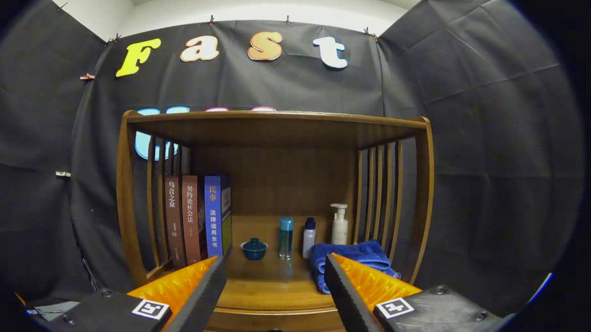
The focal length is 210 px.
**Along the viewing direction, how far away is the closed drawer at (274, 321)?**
I'd estimate 0.273 metres.

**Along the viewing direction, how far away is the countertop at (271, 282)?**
I'd estimate 0.406 metres.

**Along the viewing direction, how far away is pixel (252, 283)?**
I'd estimate 0.393 metres.

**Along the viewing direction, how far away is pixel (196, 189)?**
I'd estimate 0.454 metres.

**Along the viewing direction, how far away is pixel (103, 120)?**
I'd estimate 0.820 metres.

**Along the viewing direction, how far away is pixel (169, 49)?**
I'd estimate 0.986 metres.

